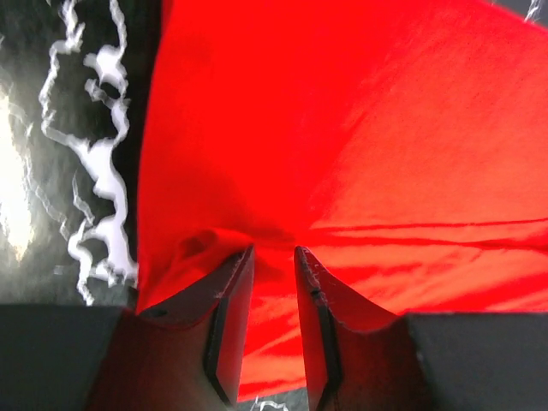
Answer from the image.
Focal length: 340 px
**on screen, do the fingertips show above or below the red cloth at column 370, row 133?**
In the frame, the fingertips are below the red cloth at column 370, row 133.

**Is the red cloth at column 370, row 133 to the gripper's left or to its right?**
Horizontally, the red cloth at column 370, row 133 is offset from the gripper to the right.

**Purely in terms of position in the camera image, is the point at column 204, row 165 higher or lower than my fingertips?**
The point at column 204, row 165 is higher in the camera image.

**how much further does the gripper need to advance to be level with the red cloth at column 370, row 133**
The red cloth at column 370, row 133 lies ahead of the gripper tips, along the gripper axis, by 1.6 inches.

